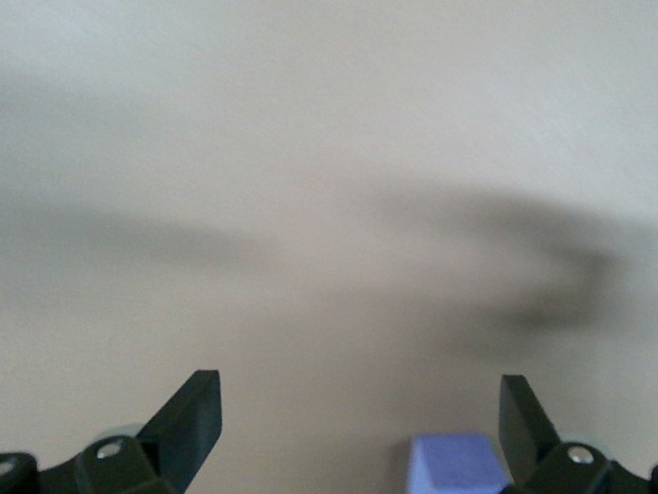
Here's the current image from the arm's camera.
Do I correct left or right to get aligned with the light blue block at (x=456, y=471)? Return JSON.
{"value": "right"}

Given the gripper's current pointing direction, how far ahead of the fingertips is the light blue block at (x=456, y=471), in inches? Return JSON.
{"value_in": 6.5}

